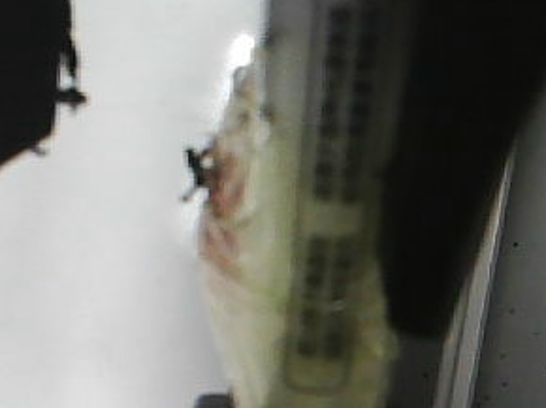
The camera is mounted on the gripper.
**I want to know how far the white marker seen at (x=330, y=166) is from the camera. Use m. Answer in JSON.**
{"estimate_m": 0.072}

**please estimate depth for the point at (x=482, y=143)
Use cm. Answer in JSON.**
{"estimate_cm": 6.9}

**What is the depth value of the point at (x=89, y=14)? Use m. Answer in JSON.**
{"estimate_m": 0.244}

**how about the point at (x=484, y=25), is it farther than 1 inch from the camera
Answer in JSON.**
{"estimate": true}

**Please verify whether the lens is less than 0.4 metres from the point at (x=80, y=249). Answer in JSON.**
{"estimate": true}

